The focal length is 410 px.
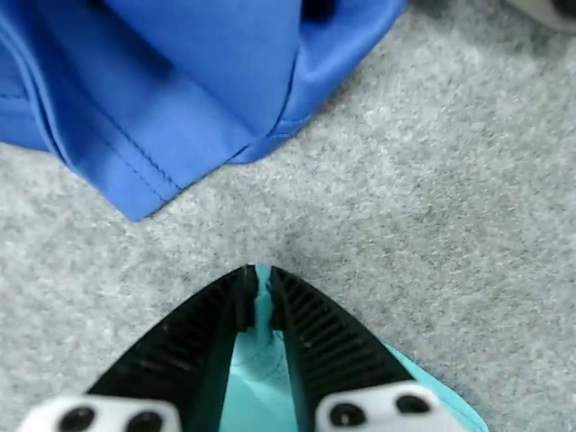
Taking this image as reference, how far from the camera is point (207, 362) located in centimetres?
8.9

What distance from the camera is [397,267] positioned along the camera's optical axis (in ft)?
0.491

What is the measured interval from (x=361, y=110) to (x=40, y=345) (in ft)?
0.477

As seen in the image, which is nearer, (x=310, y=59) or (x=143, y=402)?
(x=143, y=402)

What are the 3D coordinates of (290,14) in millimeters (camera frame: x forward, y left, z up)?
(81, -3, 39)

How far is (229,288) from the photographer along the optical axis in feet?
0.393

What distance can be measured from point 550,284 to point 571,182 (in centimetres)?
4.0

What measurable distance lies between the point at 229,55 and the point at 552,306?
150 mm

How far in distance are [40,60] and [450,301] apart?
149 millimetres

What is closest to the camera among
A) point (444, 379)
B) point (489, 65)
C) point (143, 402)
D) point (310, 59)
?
point (143, 402)

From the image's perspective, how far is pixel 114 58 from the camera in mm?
111

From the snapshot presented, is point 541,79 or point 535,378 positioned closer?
point 541,79

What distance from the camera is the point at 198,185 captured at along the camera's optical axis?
13.5cm

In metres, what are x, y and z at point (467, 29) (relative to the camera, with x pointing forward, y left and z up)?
(0.120, -0.056, 0.053)

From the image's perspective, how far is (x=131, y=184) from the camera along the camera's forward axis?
0.413 ft

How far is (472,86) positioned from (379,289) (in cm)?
7.5

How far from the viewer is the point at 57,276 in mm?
145

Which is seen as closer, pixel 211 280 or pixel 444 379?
pixel 211 280

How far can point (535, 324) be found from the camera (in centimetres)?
15.9

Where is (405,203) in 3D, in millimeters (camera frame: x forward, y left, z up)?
(140, -44, 3)

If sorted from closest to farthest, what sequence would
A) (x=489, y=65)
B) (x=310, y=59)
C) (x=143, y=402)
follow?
(x=143, y=402) < (x=310, y=59) < (x=489, y=65)

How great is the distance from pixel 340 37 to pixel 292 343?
0.072 meters

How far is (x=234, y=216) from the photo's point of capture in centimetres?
13.9
